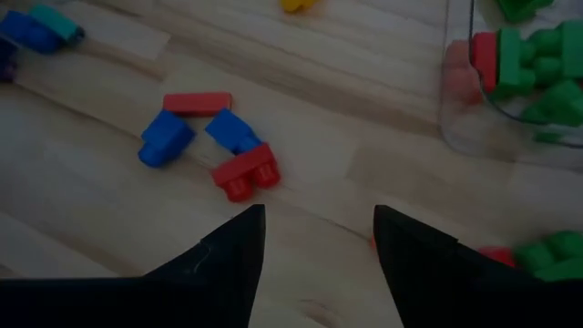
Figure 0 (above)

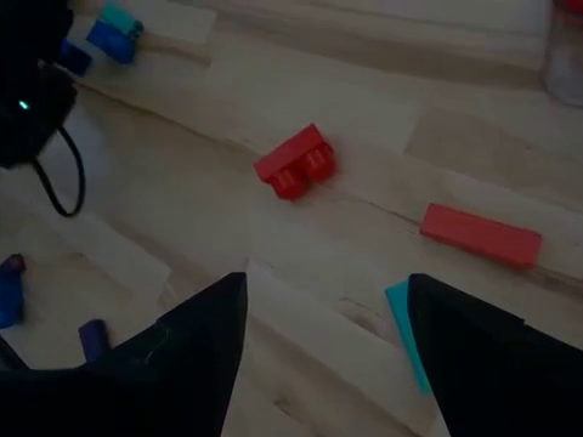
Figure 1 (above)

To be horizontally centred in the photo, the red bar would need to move left.
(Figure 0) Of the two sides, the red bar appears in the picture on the left.
